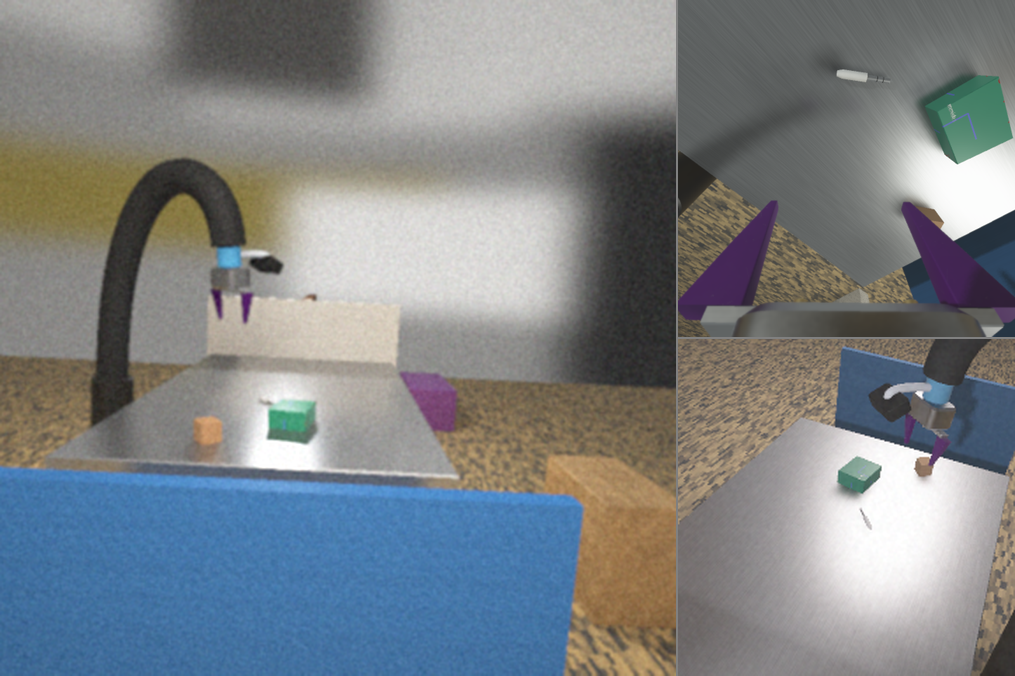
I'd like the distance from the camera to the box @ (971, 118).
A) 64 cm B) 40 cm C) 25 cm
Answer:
C
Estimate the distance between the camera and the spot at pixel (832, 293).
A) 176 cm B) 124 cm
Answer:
A
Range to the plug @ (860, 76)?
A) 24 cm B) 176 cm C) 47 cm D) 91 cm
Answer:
A
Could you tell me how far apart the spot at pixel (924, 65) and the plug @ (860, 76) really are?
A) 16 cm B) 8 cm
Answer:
B
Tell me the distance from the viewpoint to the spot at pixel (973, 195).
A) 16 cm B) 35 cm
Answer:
B
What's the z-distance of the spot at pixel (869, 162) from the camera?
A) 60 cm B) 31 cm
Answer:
B
